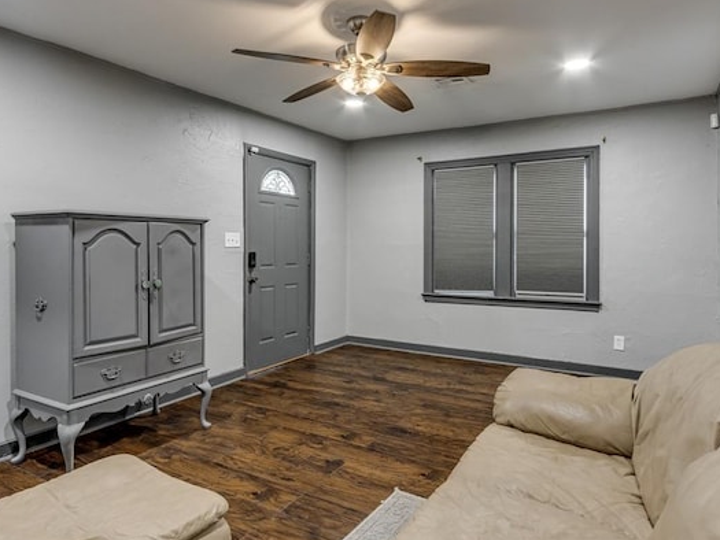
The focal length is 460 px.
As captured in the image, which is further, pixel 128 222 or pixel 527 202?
pixel 527 202

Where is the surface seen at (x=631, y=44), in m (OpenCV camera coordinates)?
(1.73, -1.44, 2.84)

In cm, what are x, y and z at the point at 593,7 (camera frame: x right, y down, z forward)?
(126, -142, 241)

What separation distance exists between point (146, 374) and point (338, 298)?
9.75ft

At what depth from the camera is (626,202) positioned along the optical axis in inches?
164

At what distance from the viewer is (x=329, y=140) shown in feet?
17.8

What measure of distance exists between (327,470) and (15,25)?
3.10m

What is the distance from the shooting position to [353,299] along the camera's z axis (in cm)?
578

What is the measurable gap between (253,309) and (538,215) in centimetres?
299

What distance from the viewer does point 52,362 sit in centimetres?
261

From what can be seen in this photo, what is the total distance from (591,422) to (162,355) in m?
2.47

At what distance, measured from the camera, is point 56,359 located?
259 cm

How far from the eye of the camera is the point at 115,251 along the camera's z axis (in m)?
2.72

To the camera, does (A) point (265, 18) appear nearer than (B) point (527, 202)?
Yes

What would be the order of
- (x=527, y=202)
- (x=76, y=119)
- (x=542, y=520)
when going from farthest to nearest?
1. (x=527, y=202)
2. (x=76, y=119)
3. (x=542, y=520)

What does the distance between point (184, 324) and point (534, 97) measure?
334 centimetres

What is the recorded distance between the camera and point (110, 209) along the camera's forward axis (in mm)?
3304

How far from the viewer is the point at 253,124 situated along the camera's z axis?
4.40 meters

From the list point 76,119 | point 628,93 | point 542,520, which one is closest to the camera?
point 542,520

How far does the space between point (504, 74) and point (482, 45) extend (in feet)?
1.87

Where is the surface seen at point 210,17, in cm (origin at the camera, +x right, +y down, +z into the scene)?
(-83, -141, 257)

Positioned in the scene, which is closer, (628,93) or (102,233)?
(102,233)

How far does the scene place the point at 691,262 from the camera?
393 cm
